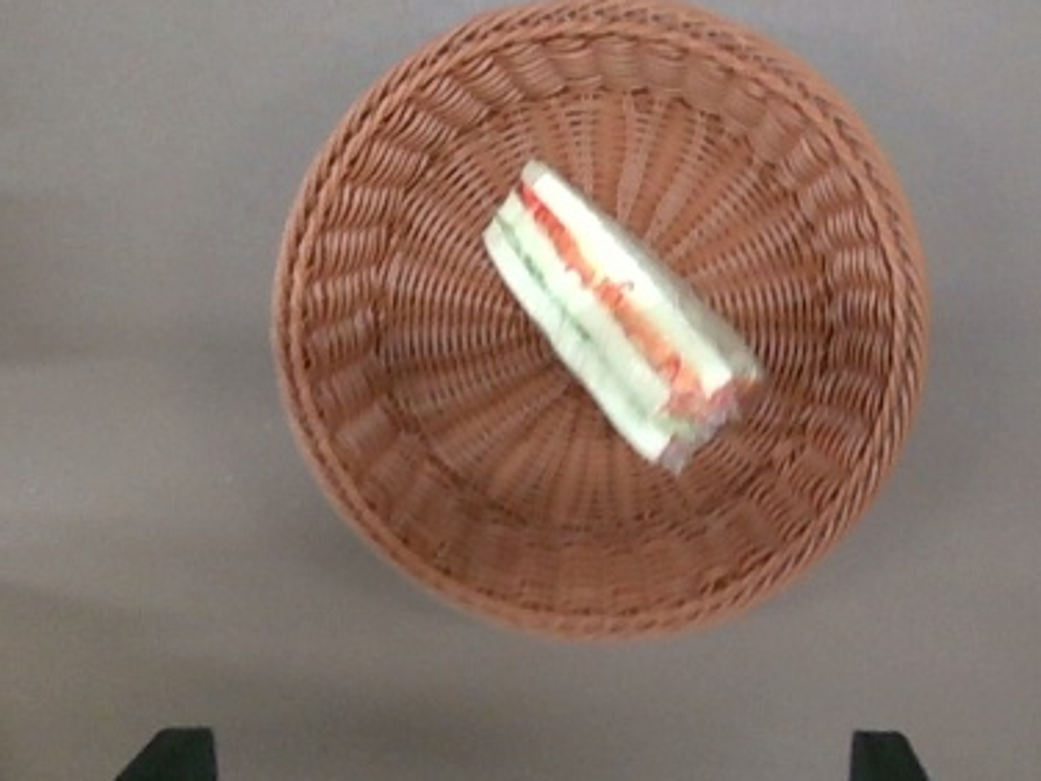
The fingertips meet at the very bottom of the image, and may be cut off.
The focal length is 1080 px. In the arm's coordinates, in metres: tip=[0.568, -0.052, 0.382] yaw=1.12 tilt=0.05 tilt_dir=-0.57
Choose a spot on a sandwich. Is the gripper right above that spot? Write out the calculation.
Sandwich: pixel (621, 314)
Where the gripper would land: (591, 383)
Error right in the picture ≈ 0.012 m
Error up in the picture ≈ 0.027 m
Picture right, in the arm's axes = (cos(yaw), sin(yaw)) = (cos(1.12), sin(1.12)) = (0.436, 0.900)
Picture up, in the arm's axes = (-sin(yaw), cos(yaw)) = (-0.900, 0.436)
Move = error right · picture right + error up · picture up = 0.012 · (0.436, 0.900) + 0.027 · (-0.900, 0.436) = (-0.019, 0.023) m
New position = tip + move = (0.568, -0.052) + (-0.019, 0.023) = (0.549, -0.029) m
Distance to move = √((-0.019)² + 0.023²) = 0.030 m
Lined up (within 0.02 m)? 0.030 ≥ 0.02, so no
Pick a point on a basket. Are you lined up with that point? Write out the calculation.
Basket: pixel (369, 450)
Where the gripper would land: (591, 383)
Error right in the picture ≈ -0.110 m
Error up in the picture ≈ -0.046 m
Picture right, in the arm's axes = (cos(yaw), sin(yaw)) = (cos(1.12), sin(1.12)) = (0.436, 0.900)
Picture up, in the arm's axes = (-sin(yaw), cos(yaw)) = (-0.900, 0.436)
Move = error right · picture right + error up · picture up = -0.110 · (0.436, 0.900) + (-0.046) · (-0.900, 0.436) = (-0.007, -0.119) m
New position = tip + move = (0.568, -0.052) + (-0.007, -0.119) = (0.561, -0.171) m
Distance to move = √((-0.007)² + (-0.119)²) = 0.119 m
Lined up (within 0.02 m)? 0.119 ≥ 0.02, so no
